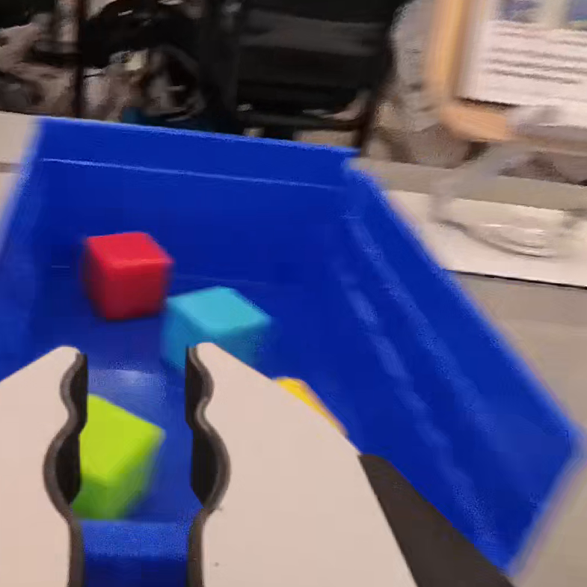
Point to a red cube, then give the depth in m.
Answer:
(124,274), 0.366 m

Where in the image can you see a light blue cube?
(214, 328)

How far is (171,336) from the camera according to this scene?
34.8 centimetres

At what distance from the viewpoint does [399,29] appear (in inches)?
98.38

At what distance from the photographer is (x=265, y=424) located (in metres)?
0.10

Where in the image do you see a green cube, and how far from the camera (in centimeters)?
(113,456), 23.0 centimeters

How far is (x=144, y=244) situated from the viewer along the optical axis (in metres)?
0.39

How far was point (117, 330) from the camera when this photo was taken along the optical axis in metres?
0.38

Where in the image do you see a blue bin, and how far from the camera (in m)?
(427,378), 0.298 m

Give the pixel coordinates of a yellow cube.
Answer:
[299,390]
